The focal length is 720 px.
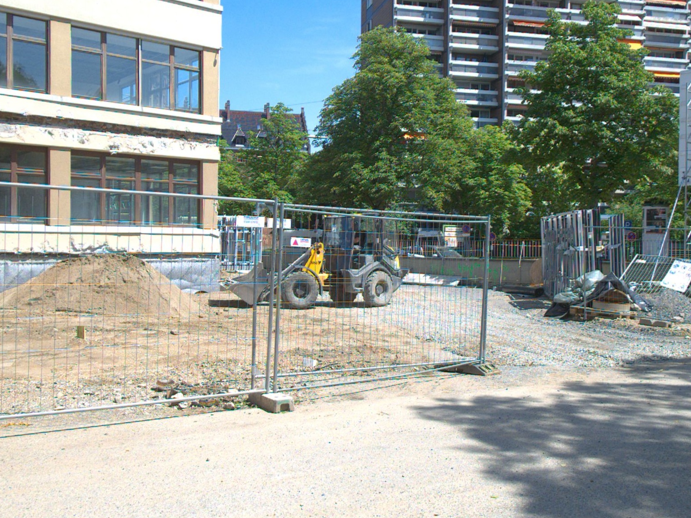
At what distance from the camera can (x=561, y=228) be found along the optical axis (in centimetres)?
2003

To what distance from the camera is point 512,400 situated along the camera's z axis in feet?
25.3

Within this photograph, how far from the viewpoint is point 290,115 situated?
48.2 m

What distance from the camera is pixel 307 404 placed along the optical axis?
734 centimetres

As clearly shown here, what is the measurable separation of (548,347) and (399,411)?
6.11 meters

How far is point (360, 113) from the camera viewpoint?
42275 millimetres

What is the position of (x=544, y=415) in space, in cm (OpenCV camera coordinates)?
(191, 143, 698)

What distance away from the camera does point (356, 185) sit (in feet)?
133

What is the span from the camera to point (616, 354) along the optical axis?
451 inches

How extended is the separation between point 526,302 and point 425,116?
66.4 feet

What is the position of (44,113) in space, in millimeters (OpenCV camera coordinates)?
(-10150, -4692, 24311)

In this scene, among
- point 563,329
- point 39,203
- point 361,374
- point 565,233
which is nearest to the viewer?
point 361,374

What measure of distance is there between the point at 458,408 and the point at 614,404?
66.5 inches

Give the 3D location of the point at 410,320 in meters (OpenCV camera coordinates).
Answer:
(1.48, 1.34, 16.45)

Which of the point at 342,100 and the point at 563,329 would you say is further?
the point at 342,100

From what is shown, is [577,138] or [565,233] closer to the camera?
[565,233]

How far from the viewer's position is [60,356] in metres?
10.2

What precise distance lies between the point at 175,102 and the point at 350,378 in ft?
80.6

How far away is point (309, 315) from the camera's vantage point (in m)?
16.6

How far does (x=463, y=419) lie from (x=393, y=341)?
635cm

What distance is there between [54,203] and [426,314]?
46.3 feet

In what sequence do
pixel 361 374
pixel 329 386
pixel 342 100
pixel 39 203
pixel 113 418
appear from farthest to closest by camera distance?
pixel 342 100 > pixel 39 203 > pixel 361 374 > pixel 329 386 > pixel 113 418

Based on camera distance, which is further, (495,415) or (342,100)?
(342,100)
